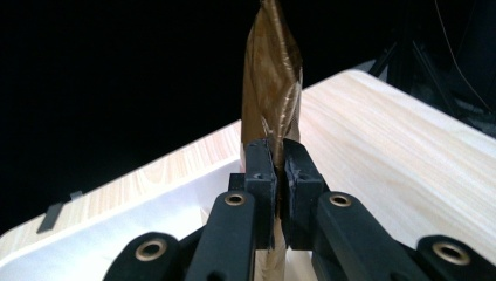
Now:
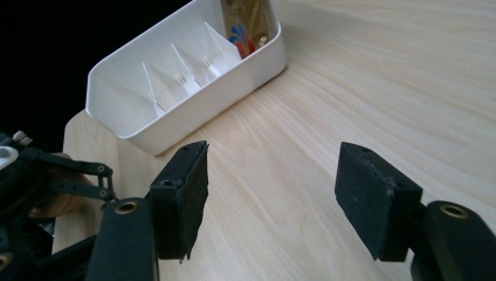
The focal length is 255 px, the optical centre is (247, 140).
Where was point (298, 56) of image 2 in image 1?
out of view
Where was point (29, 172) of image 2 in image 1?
out of view
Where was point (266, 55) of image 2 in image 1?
out of view
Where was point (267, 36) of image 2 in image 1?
out of view
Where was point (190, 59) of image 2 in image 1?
hidden
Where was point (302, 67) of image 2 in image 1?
out of view
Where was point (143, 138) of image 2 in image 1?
out of view
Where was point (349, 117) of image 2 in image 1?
out of view
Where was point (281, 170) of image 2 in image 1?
out of view
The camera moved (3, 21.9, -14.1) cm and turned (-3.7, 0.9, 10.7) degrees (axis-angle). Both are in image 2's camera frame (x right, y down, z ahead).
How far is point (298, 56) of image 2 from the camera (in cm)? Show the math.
Match in image 1: out of view, so can't triangulate
Depth ≈ 33.2 cm
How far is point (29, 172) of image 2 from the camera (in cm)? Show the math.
Match in image 1: out of view, so can't triangulate
Depth ≈ 21.5 cm
